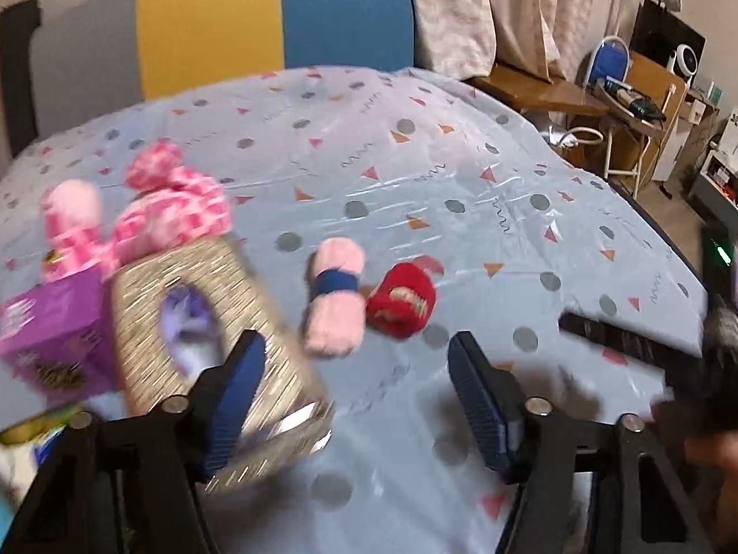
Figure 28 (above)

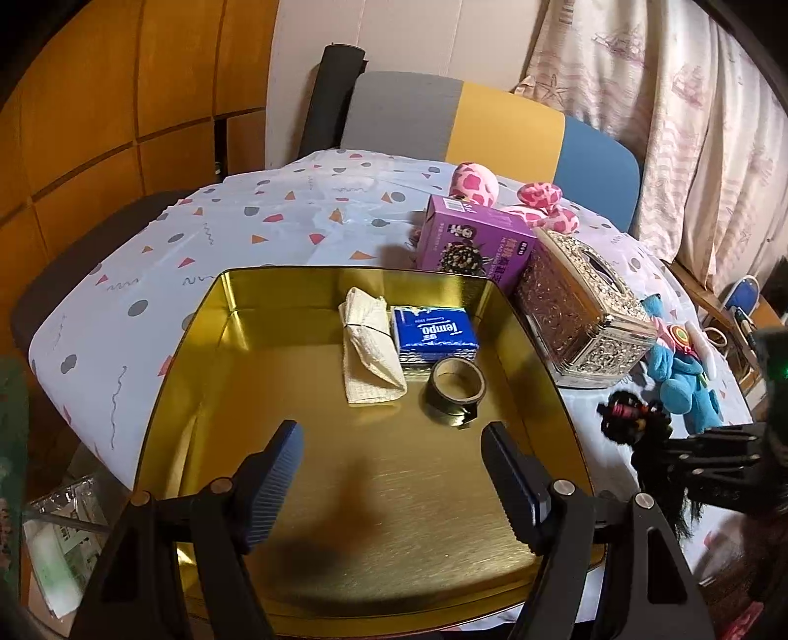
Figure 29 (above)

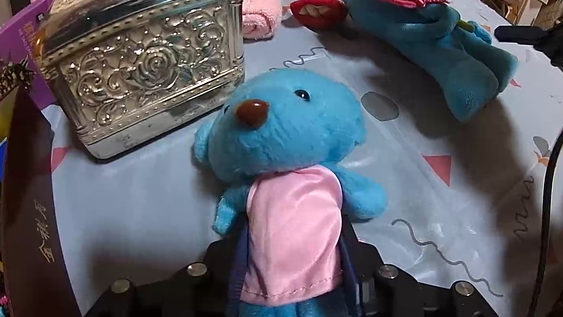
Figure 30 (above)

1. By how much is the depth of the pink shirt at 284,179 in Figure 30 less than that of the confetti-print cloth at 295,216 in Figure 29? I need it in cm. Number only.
34.5
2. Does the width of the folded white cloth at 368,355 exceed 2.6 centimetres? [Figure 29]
Yes.
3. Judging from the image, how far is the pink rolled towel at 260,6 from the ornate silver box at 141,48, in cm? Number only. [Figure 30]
14.1
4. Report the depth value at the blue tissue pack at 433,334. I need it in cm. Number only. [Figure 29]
26.0
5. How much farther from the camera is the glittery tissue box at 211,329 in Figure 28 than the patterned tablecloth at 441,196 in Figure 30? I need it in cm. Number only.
5.7
